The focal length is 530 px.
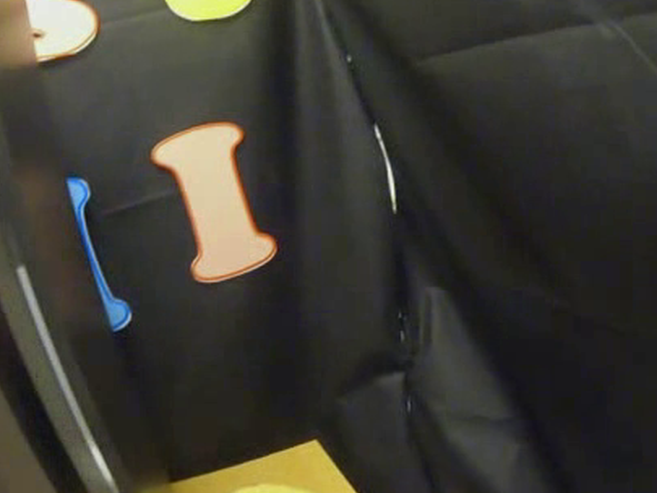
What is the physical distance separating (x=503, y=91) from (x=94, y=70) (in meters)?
0.27

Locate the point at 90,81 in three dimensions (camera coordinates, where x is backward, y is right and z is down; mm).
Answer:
(-319, -160, -134)

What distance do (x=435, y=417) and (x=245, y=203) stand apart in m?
0.23

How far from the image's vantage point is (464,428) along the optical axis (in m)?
0.36

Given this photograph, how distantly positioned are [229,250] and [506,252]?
0.19 meters

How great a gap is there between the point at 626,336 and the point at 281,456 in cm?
25.2

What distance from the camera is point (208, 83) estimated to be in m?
0.36

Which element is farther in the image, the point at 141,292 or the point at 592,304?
the point at 141,292

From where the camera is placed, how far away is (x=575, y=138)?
22.0 centimetres

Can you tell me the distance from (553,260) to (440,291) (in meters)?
0.13

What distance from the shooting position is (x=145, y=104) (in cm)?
33.8

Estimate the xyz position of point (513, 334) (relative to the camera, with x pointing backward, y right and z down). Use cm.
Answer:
(-31.7, 12.0, 6.2)

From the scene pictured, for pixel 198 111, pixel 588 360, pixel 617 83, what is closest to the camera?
pixel 617 83

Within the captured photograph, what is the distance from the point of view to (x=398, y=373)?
1.349ft

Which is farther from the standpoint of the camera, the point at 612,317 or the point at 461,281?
the point at 461,281

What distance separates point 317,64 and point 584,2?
0.24 metres

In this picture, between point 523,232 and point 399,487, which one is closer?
point 523,232

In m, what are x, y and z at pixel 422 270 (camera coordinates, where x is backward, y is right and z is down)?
(-0.401, 0.074, 0.020)

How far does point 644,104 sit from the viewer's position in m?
0.18

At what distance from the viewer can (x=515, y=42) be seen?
9.08 inches

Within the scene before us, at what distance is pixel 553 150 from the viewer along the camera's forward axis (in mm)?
235

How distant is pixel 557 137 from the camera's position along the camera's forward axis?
23.1 centimetres

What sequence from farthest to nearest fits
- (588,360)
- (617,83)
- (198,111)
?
(198,111), (588,360), (617,83)
